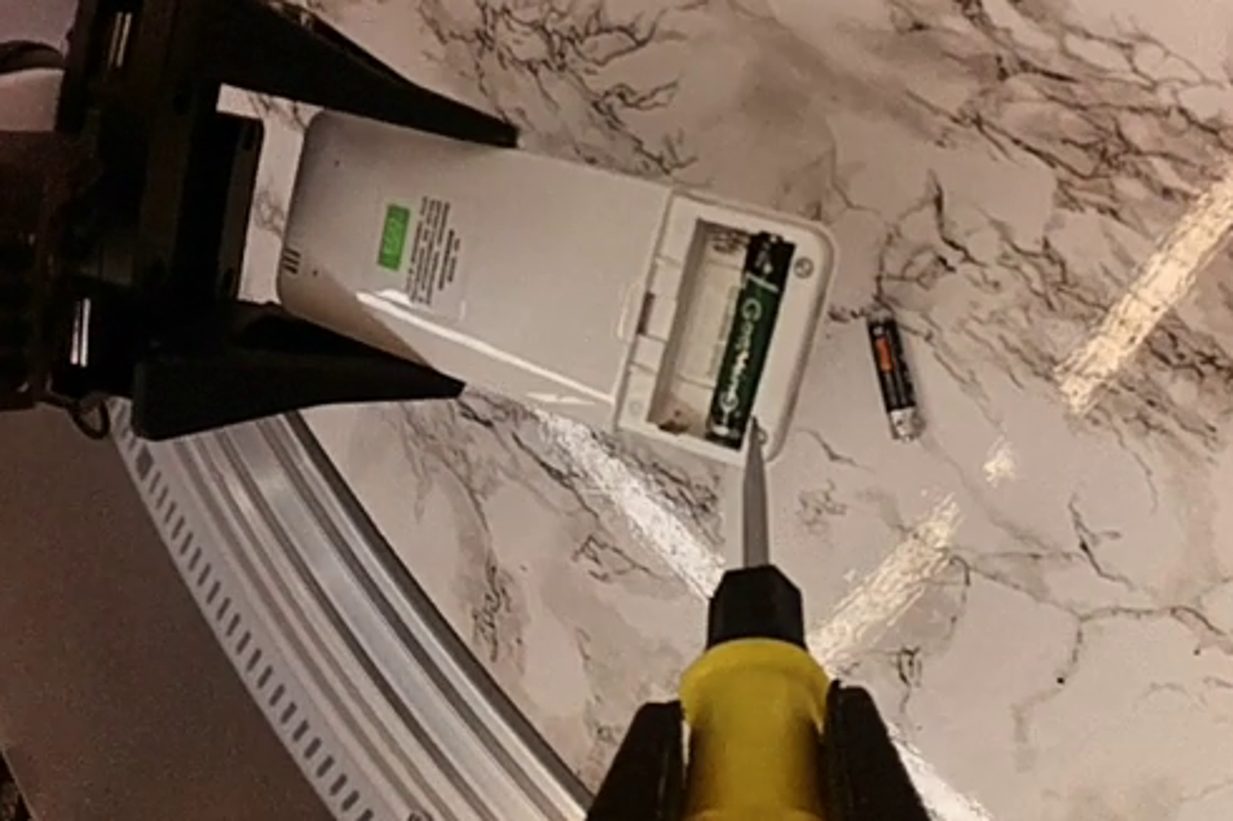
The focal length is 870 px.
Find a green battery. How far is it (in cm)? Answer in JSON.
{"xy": [772, 252], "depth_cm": 17.5}
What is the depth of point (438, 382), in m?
0.19
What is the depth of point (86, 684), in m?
0.42
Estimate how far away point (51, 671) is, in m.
0.44
